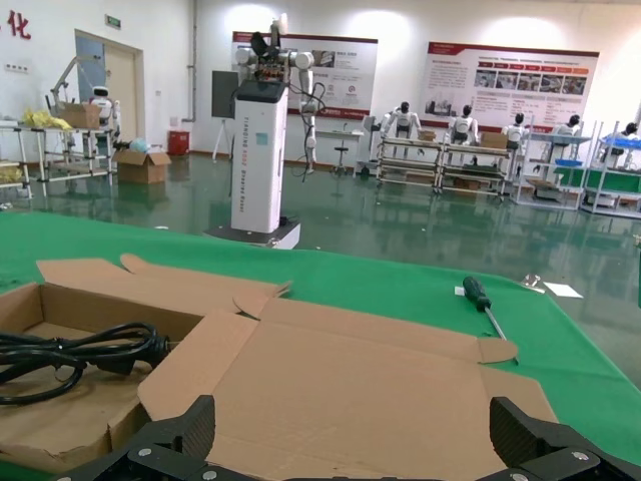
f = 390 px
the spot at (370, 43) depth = 6023mm
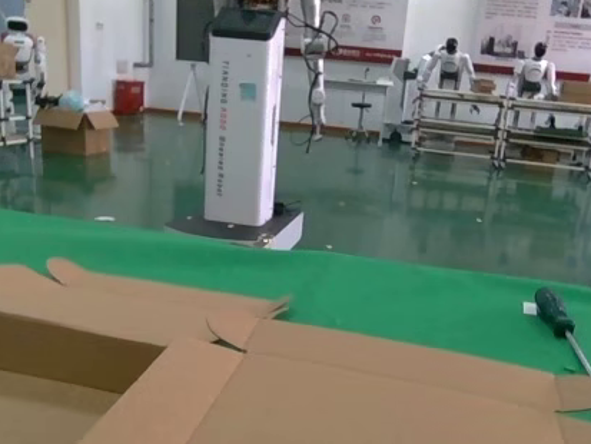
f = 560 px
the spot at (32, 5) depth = 5912mm
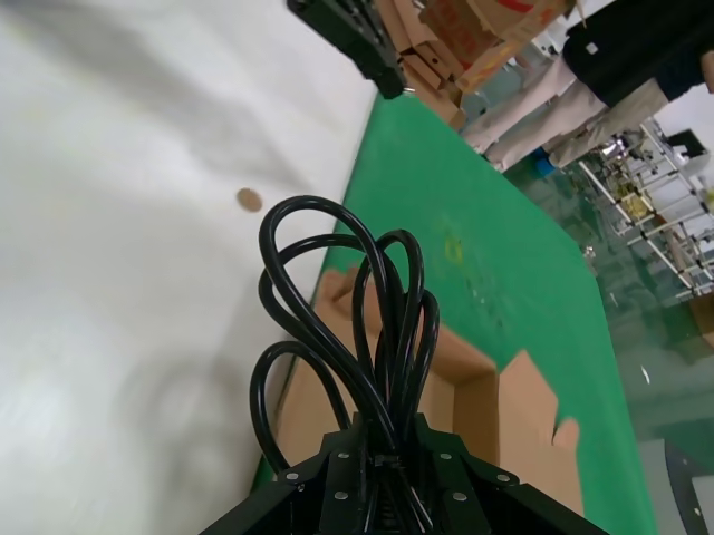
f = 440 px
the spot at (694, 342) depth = 4158mm
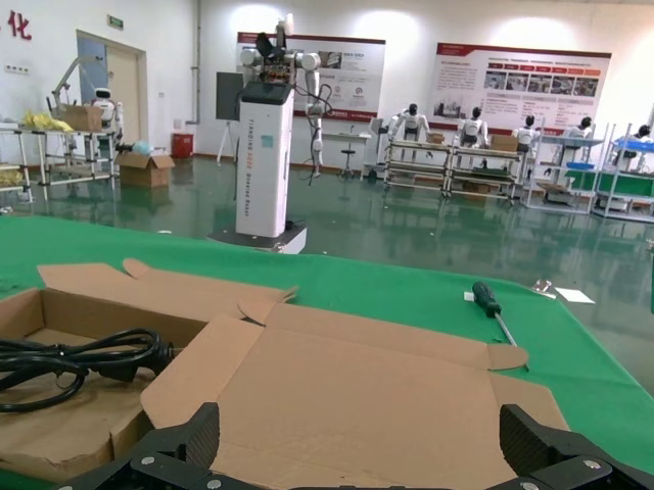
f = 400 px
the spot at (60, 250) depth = 744mm
